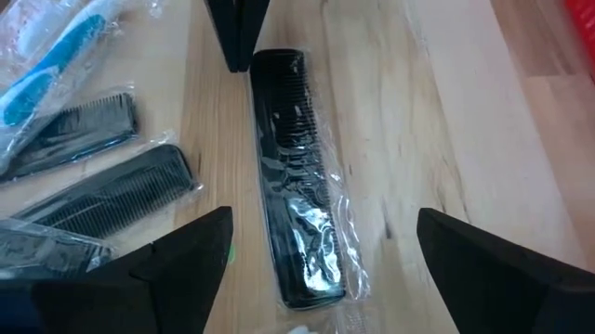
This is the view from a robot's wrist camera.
Left/right offset of the wrapped black comb near <297, 176> with respect to the end effector?
-> Left by 1.1 centimetres.
How far away along the pointing direction is the wrapped black comb near <297, 176> from the gripper fingertips?
Options: 1.9 centimetres | 3.2 centimetres | 0.7 centimetres | 1.1 centimetres
-> 3.2 centimetres
Vertically, in the gripper's view, how far is the wrapped black comb near <297, 176> from the jaws' center line?
-> Up by 0.4 centimetres.
